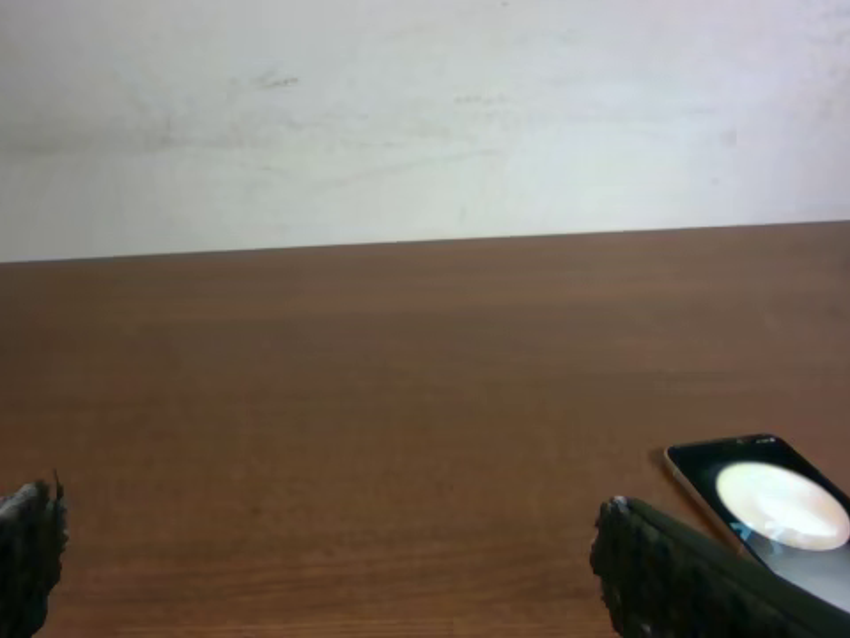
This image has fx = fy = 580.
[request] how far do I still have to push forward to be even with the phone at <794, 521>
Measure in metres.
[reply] 0.139 metres
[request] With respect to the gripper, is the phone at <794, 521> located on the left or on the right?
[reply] right
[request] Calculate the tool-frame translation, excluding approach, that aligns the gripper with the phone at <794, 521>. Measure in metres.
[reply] 0.225 metres to the right, 0.142 metres down
